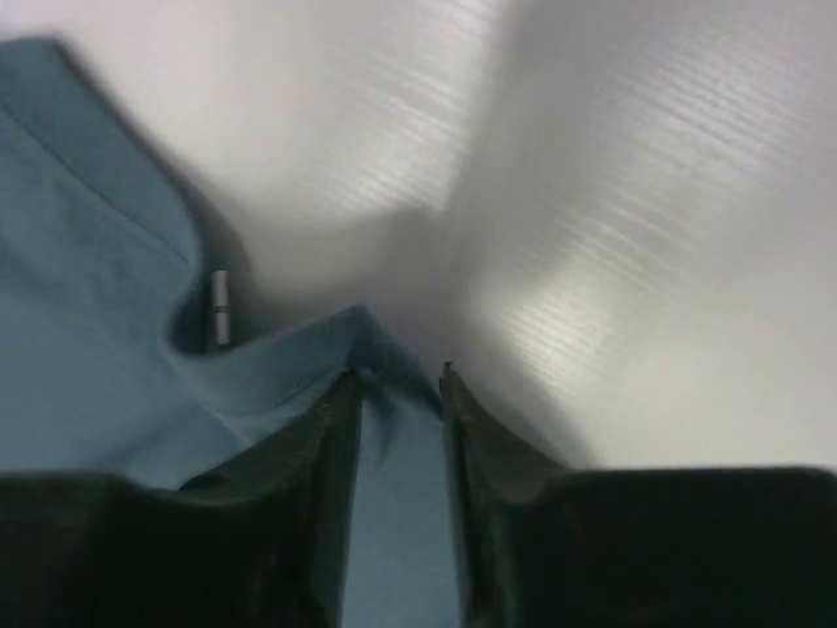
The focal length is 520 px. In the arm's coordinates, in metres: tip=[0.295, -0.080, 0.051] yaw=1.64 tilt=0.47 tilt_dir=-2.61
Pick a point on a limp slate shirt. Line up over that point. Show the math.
Limp slate shirt: at (109, 382)
Going straight down, the gripper lands at: (427, 327)
Gap right in the picture ≈ -0.140 m
Gap up in the picture ≈ -0.037 m
Picture right, in the arm's axes = (cos(yaw), sin(yaw)) = (cos(1.64), sin(1.64)) = (-0.069, 0.998)
Picture up, in the arm's axes = (-sin(yaw), cos(yaw)) = (-0.998, -0.069)
Move = gap right × picture right + gap up × picture up = -0.140 × (-0.069, 0.998) + (-0.037) × (-0.998, -0.069) = (0.047, -0.137) m
New position = tip + move = (0.295, -0.080) + (0.047, -0.137) = (0.342, -0.217) m
Length of the move = √(0.047² + (-0.137)²) = 0.145 m
Lined up already (within 0.02 m)? 0.145 ≥ 0.02, so no
